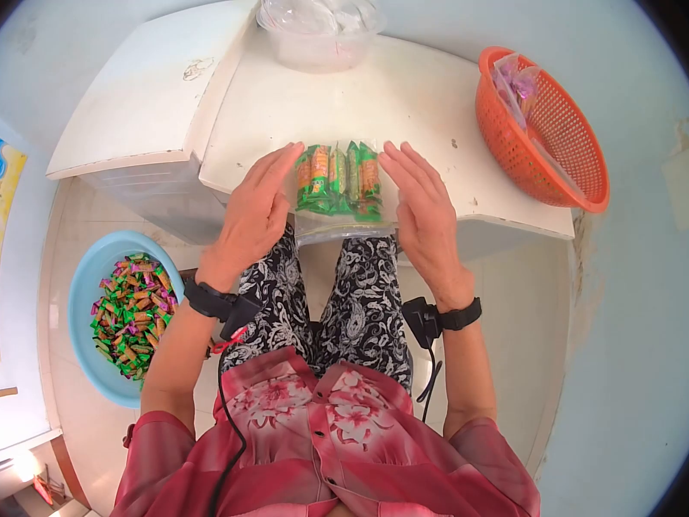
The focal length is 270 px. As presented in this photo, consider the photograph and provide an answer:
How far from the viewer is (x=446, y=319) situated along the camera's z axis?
308mm

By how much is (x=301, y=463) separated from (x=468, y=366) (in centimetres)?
23.8

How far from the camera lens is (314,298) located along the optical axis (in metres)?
1.01

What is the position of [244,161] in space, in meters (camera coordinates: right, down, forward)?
(-0.143, -0.141, 0.347)

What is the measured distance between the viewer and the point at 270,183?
275 millimetres

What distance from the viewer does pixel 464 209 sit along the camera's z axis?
1.278ft

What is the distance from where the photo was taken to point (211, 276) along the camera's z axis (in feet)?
0.93

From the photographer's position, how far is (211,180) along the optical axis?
13.44 inches

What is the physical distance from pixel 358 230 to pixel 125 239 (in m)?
0.60

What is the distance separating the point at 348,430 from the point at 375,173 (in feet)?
1.08

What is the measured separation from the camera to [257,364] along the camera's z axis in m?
0.42

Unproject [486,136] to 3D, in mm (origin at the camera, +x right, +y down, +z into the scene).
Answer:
(254, -218, 386)

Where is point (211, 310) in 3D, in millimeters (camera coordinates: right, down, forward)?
(-158, 61, 284)

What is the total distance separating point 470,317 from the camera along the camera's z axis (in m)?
0.30

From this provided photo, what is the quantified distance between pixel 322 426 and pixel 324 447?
4.7 cm

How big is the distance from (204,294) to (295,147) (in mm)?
202

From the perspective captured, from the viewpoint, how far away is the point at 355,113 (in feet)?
1.30
